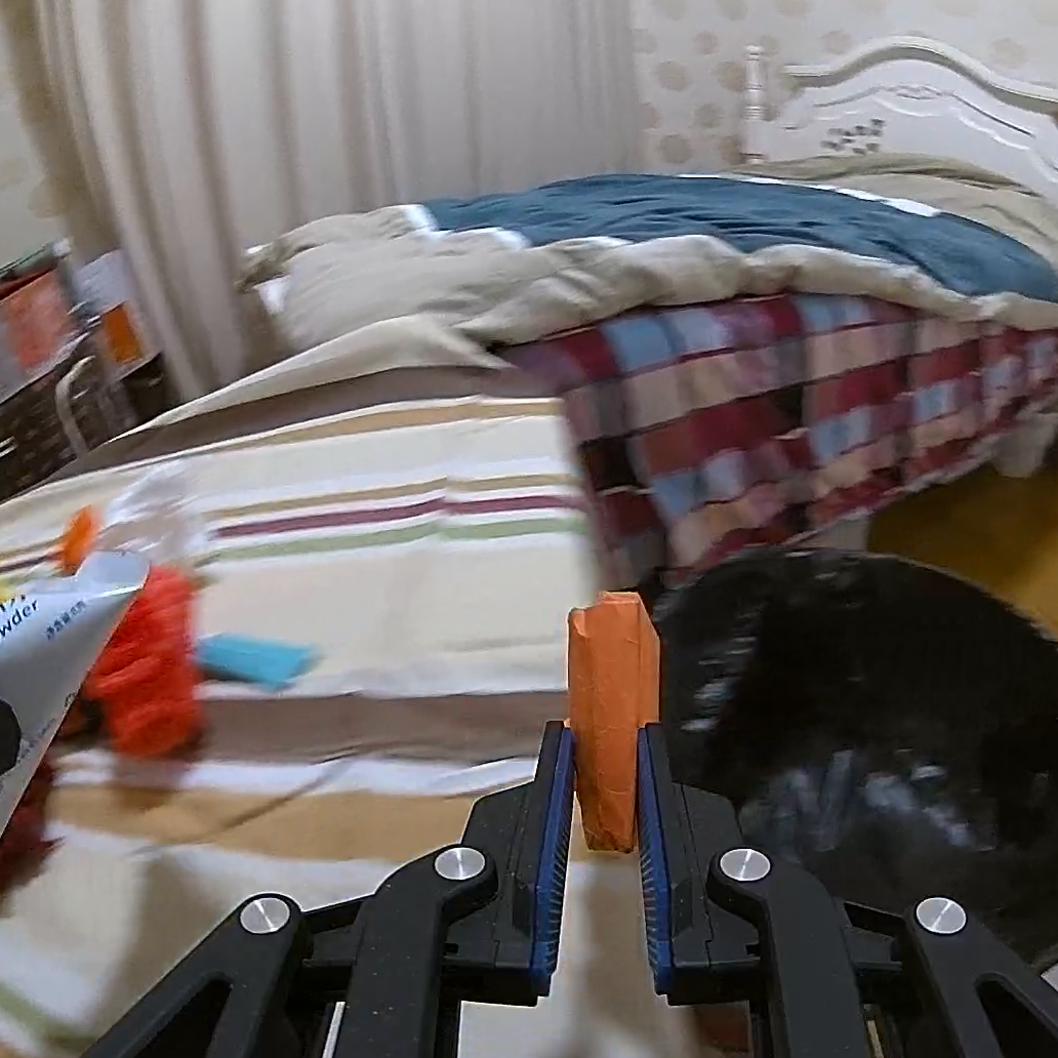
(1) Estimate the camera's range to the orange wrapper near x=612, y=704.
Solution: 4.7in
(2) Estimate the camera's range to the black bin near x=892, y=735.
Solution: 14.9in
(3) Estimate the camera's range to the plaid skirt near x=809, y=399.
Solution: 29.2in
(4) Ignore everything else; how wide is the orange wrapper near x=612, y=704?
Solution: 0.7in
